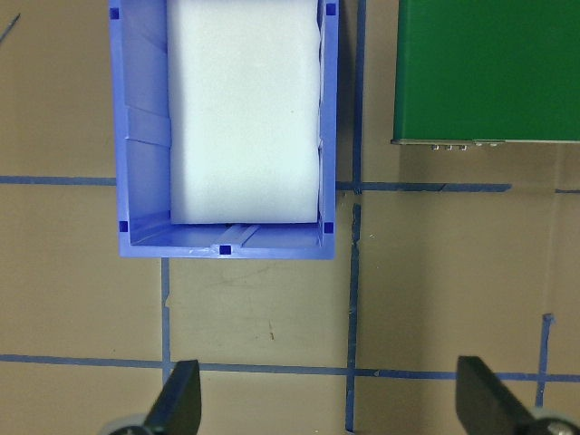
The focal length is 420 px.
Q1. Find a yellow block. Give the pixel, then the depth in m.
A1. I'd need a view that shows the yellow block, and this one doesn't.

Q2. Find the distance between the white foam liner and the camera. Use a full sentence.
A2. The white foam liner is at a depth of 0.478 m.

